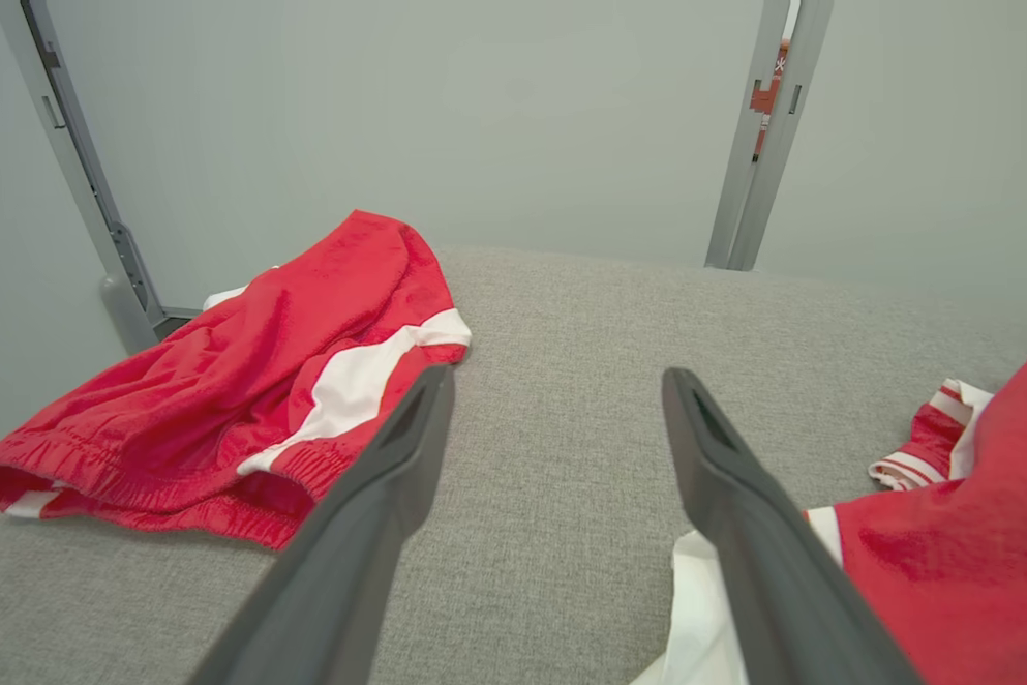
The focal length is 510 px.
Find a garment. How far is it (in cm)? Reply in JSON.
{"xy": [204, 441], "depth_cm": 23.2}
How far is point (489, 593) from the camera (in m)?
0.195
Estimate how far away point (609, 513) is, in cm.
22.4
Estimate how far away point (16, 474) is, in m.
0.208
